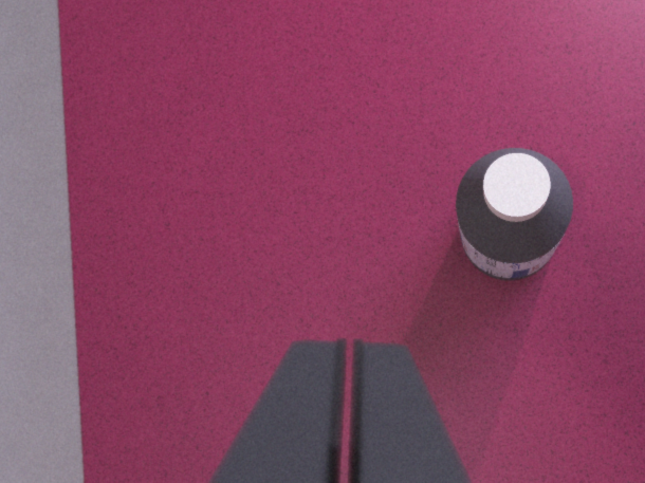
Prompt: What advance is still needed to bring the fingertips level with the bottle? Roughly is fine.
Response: 10 in

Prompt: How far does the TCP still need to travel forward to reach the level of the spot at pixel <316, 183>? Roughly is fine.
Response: 16 in

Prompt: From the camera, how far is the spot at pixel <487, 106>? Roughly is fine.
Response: 20 in

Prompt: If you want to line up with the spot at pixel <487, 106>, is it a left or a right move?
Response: right

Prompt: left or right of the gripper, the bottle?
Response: right

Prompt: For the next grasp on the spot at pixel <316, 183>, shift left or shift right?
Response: left

